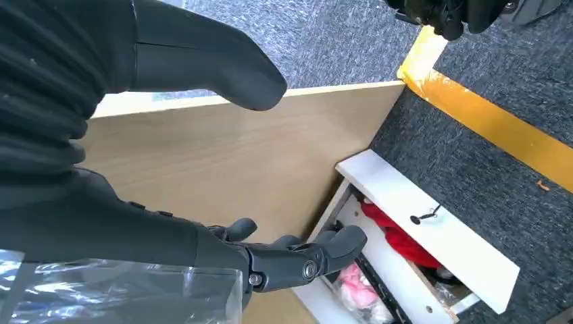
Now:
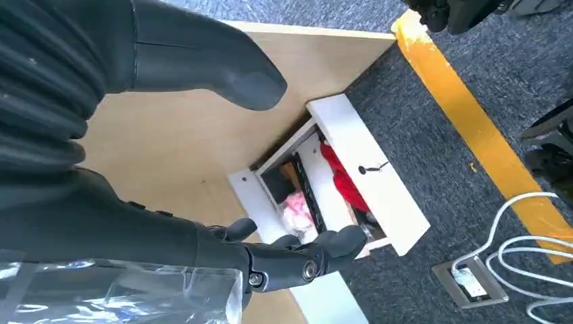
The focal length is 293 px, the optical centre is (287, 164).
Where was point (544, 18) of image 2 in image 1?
[550, 20]
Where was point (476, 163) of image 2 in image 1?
[544, 179]
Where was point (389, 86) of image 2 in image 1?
[413, 128]
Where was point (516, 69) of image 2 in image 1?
[544, 73]
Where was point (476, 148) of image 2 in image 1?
[536, 164]
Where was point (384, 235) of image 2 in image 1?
[469, 291]
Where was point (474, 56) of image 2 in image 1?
[492, 74]
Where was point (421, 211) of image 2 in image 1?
[501, 253]
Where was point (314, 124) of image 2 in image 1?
[349, 185]
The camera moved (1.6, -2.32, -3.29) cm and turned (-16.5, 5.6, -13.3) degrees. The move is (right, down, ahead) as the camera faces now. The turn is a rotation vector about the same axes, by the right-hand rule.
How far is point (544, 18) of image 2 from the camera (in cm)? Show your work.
In image 1: (550, 20)
Lens distortion: small
With the camera's turn undone = (550, 20) rotated by (16.5, -5.6, 13.3) degrees = (576, -11)
Shift in x = 576 - 544 = 32 px
Pixels from centre = 576 - 287 = 289 px
Depth = (focal length * move right - pixels from centre * move ahead) / shift = (293 * 1.6 - 289 * (-3.29)) / 32 = (468.8 - (-950.81)) / 32 = 1419.61 / 32 = 44.4 cm
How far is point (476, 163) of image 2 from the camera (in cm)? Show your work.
In image 1: (544, 179)
Lens distortion: small
With the camera's turn undone = (544, 179) rotated by (16.5, -5.6, 13.3) degrees = (497, 148)
Shift in x = 497 - 476 = 21 px
Pixels from centre = 497 - 287 = 210 px
Depth = (focal length * move right - pixels from centre * move ahead) / shift = (293 * 1.6 - 210 * (-3.29)) / 21 = (468.8 - (-690.9)) / 21 = 1159.7 / 21 = 55.2 cm
